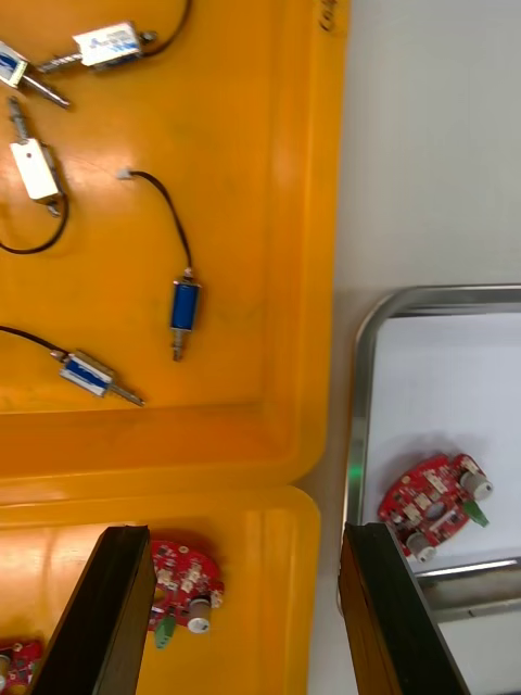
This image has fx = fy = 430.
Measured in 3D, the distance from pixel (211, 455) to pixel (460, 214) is 22 centimetres.
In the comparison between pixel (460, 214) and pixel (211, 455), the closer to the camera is pixel (211, 455).
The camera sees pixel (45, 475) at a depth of 21 centimetres.
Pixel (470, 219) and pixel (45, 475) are 29 centimetres apart.
